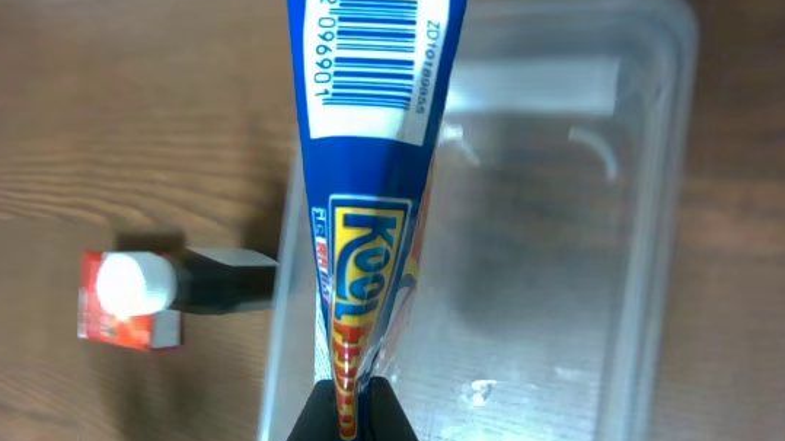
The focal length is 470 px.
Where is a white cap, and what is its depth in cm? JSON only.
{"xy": [134, 284], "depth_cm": 22.0}
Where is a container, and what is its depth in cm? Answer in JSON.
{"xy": [520, 361], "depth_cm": 24.1}
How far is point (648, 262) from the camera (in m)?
0.216
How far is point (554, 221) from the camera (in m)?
0.236
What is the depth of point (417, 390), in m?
0.267
